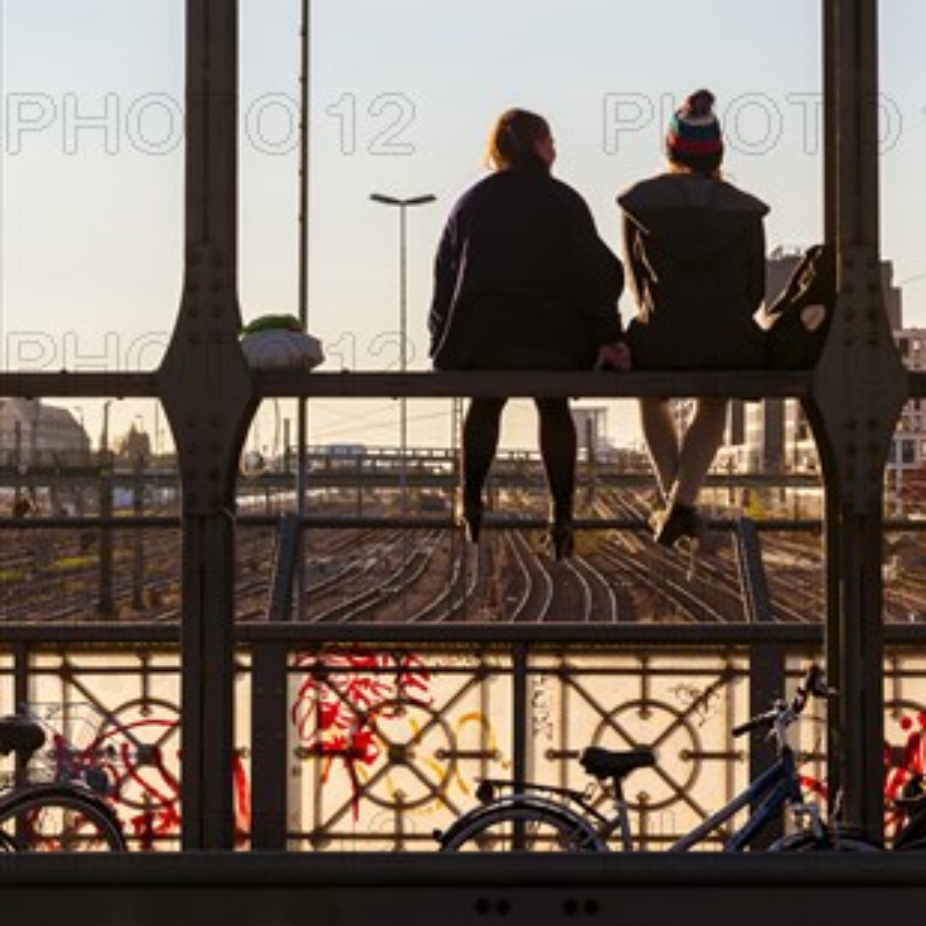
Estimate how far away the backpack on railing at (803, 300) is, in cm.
816.4
